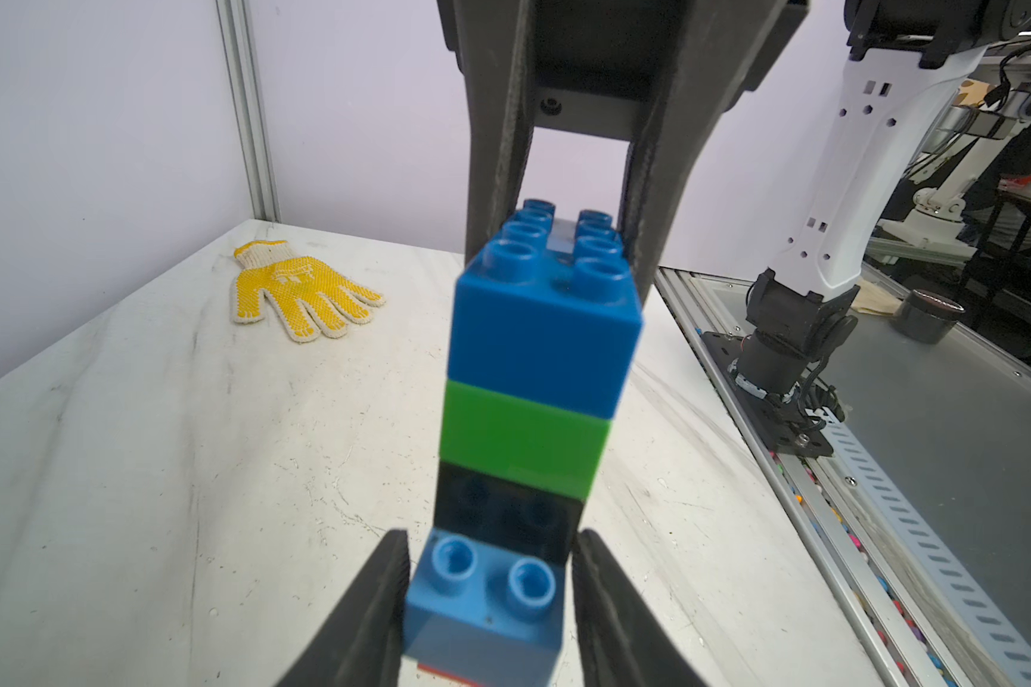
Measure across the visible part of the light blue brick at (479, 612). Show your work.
Actual size ≈ 3.0 cm
Edge pixels: (407, 590), (561, 638)
Size in the image = √((561 − 407)² + (638 − 590)²) = 161 px
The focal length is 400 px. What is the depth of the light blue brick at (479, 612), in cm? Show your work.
Depth = focal length × actual size / size in the image = 400 × 3.0 / 161 = 7.5 cm
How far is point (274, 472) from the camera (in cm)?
32.1
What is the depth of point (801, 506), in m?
0.379
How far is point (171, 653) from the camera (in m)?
0.224
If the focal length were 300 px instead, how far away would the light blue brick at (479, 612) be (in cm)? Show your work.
Depth = focal length × actual size / size in the image = 300 × 3.0 / 161 = 5.6 cm
